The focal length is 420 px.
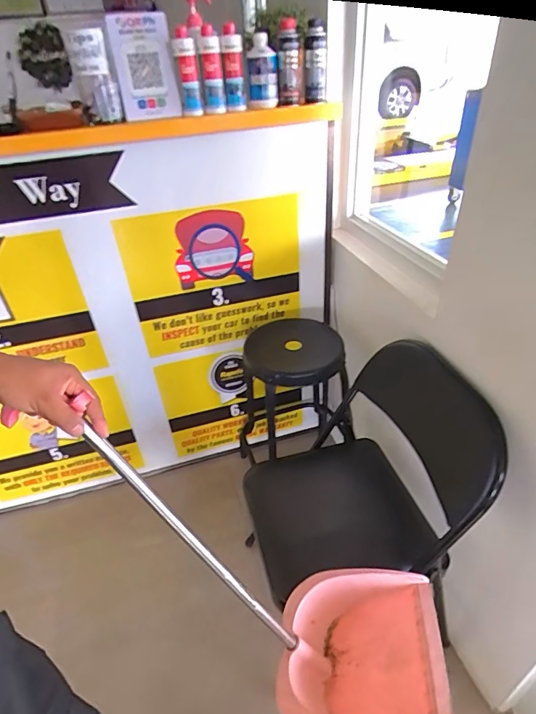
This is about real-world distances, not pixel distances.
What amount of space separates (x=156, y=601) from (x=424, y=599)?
2.977 feet

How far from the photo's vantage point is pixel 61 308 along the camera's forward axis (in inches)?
46.04

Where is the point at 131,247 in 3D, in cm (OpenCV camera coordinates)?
(-36.8, -29.5, 113.8)

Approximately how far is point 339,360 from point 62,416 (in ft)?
2.696

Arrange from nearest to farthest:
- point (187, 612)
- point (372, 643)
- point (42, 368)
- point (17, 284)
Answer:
point (42, 368), point (372, 643), point (17, 284), point (187, 612)

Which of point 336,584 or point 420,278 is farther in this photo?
point 420,278

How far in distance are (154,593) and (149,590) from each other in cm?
2.1

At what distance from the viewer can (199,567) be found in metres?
1.342

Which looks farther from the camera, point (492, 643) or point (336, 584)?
point (492, 643)

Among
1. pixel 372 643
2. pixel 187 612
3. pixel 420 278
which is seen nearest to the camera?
pixel 372 643

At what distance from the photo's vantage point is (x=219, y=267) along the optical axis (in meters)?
1.229

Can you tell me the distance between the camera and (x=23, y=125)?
0.912 meters

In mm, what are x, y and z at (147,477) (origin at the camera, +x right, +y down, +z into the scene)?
(-454, 451, 1584)

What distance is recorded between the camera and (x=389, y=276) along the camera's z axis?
107.0 centimetres

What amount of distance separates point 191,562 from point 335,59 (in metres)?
1.555

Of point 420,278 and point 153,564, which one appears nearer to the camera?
point 420,278

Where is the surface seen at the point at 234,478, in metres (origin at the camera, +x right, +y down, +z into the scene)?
(-0.126, 0.452, 1.567)

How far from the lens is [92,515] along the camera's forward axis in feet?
4.956

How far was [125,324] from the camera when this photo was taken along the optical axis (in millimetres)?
1240

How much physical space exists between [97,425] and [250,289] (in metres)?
0.855

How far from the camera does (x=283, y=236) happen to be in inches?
47.21

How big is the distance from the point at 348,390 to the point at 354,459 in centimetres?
18.9

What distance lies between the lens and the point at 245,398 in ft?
5.059
